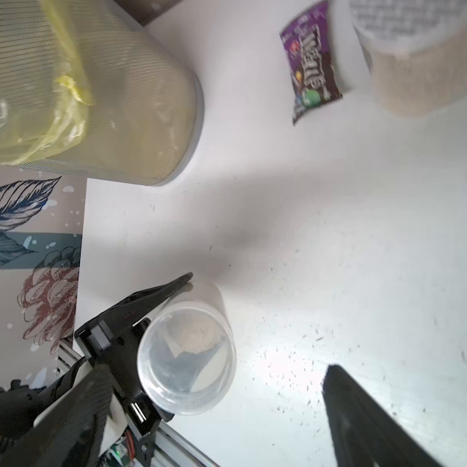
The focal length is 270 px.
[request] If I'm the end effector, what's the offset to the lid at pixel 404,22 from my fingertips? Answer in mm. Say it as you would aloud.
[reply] one hundred sixteen millimetres to the right, one hundred twenty-one millimetres up, one hundred forty millimetres forward
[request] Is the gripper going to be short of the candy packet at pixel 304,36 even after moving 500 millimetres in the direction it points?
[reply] no
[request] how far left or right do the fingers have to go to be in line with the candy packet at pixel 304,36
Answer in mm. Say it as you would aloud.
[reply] one hundred one millimetres to the right
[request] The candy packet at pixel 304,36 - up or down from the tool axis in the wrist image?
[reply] up
